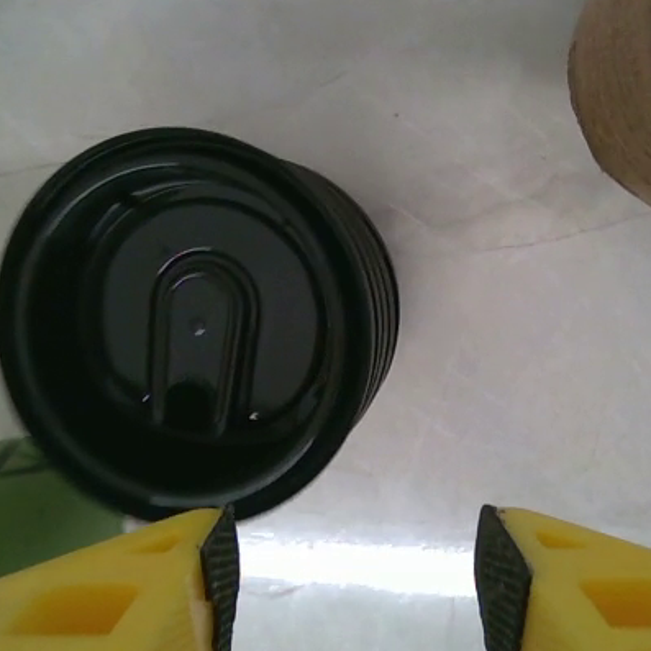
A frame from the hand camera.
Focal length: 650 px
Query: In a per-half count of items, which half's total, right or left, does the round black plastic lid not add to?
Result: Right.
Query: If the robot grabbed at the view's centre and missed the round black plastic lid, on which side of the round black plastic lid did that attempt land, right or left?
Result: Right.
